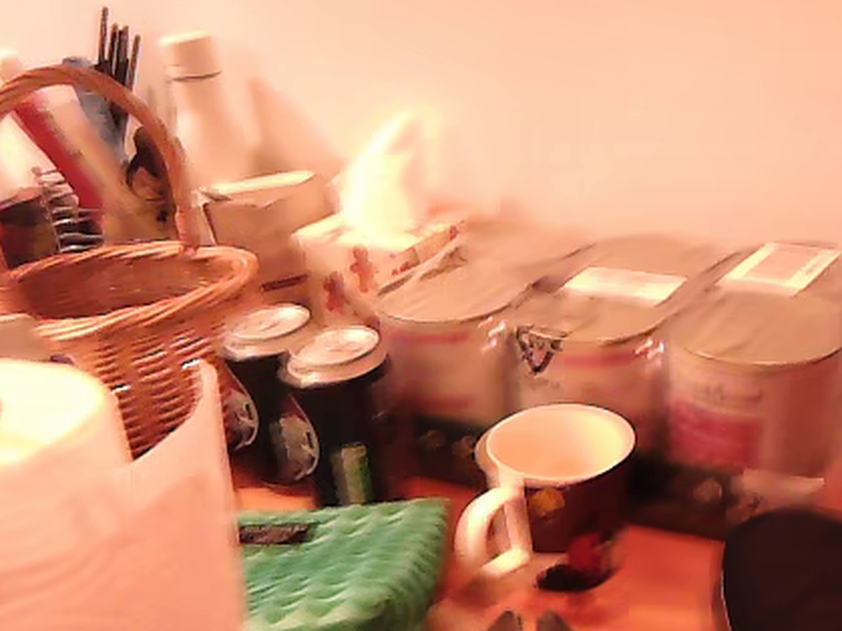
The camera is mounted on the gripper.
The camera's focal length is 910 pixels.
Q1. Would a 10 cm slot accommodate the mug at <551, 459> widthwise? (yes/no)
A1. yes

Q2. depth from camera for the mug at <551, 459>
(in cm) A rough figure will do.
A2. 51

